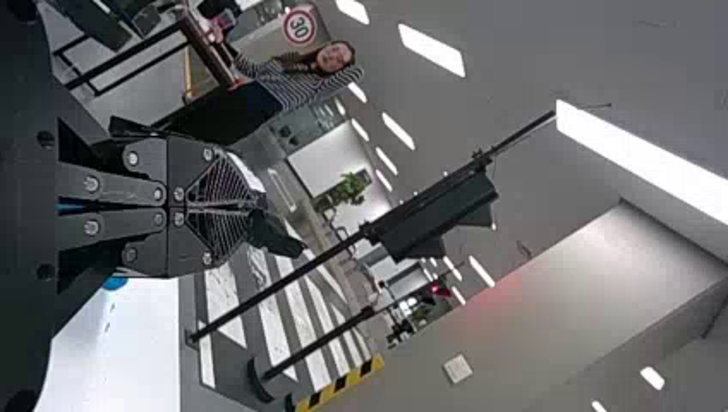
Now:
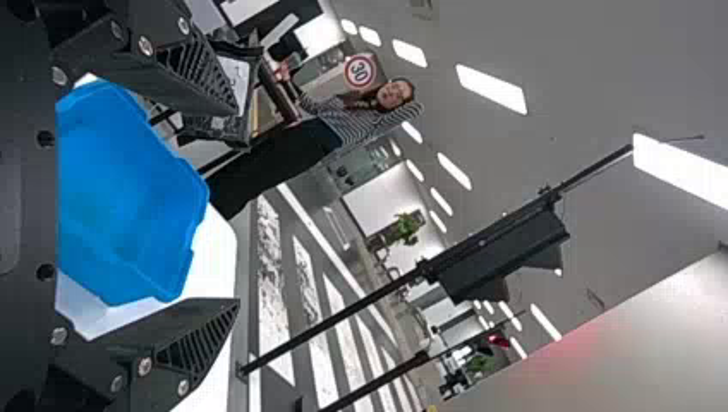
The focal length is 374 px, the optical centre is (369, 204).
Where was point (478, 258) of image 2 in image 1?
[418, 218]
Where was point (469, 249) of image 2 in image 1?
[411, 210]
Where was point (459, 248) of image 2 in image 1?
[401, 209]
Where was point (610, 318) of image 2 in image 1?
[529, 268]
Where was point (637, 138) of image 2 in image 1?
[560, 104]
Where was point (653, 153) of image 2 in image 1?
[571, 119]
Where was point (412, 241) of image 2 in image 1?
[359, 200]
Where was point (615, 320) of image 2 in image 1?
[534, 269]
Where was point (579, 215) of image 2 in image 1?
[511, 174]
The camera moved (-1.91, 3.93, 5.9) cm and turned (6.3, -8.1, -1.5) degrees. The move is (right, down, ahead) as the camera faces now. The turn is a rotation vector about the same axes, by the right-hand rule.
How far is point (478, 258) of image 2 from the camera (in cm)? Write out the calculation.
In image 1: (418, 218)
Lens distortion: small
Without the rotation = (418, 218) rotated by (-6.3, 8.1, 1.5) degrees = (473, 263)
Parallax in x = 473 - 478 = -5 px, too small to triangulate
Depth ≈ 196.1 cm
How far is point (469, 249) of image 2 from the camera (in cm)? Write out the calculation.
In image 1: (411, 210)
Lens distortion: small
Without the rotation = (411, 210) rotated by (-6.3, 8.1, 1.5) degrees = (466, 254)
Parallax in y = 254 - 249 = 5 px, too small to triangulate
Depth ≈ 199.8 cm
